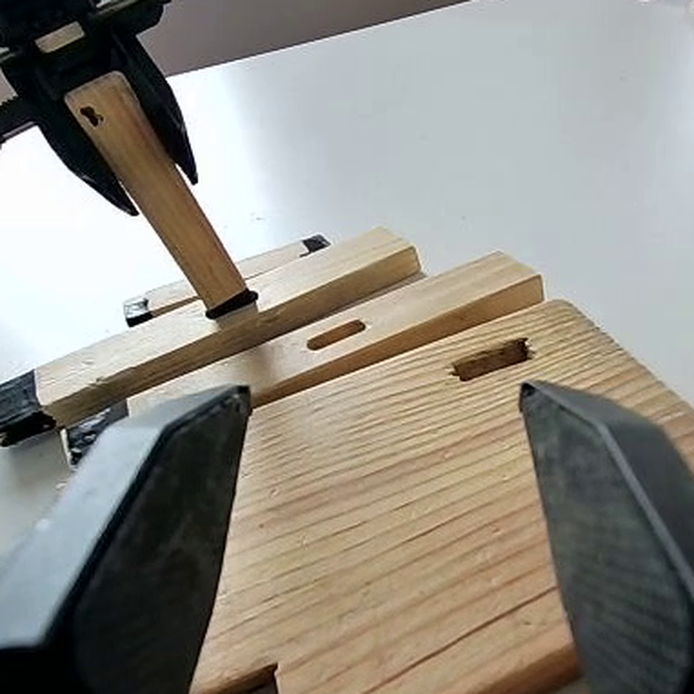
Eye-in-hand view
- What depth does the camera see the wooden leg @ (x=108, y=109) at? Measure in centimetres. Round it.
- Roughly 23 cm from the viewpoint.
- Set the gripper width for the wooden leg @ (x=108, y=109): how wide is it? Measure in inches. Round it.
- I'd say 1 in.
